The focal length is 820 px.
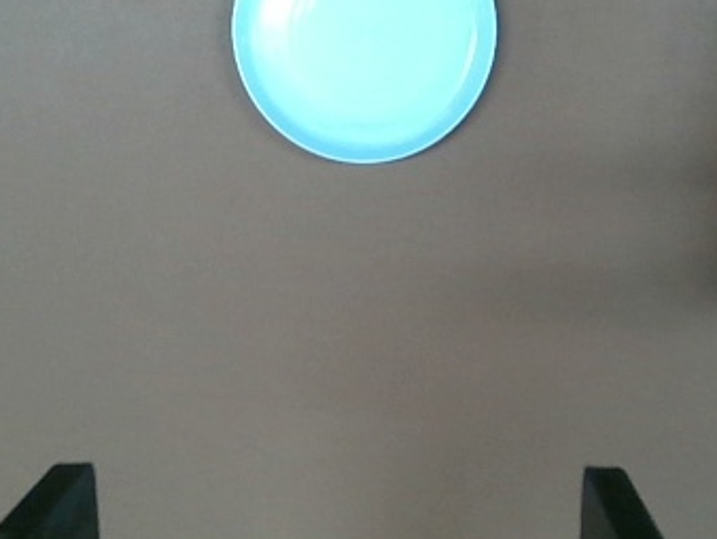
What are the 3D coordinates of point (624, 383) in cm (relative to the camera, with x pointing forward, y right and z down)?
(63.9, 20.7, 8.7)

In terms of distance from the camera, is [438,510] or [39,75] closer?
[39,75]

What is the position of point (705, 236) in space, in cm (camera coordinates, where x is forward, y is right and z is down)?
(60.7, 26.1, -2.5)

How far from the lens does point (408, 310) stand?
632 mm

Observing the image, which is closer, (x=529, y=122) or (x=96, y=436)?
(x=529, y=122)

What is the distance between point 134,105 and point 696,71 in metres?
0.412

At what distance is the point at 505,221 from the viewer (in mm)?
612

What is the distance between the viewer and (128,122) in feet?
1.989

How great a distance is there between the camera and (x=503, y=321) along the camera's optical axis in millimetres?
631

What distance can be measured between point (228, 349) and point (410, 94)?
24.0 centimetres

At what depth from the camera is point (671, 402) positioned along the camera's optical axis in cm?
64.1

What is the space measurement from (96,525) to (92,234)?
496 millimetres

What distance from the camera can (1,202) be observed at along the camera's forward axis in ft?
2.054

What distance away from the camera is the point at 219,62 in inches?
23.33

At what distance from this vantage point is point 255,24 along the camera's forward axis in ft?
1.877

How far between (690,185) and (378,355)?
0.267m

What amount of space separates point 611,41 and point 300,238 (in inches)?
10.66

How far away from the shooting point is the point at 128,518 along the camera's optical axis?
2.251 ft

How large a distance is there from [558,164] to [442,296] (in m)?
0.132

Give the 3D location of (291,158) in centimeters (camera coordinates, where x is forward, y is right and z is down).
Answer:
(60.7, -4.9, -8.3)

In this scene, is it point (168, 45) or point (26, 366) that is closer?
point (168, 45)
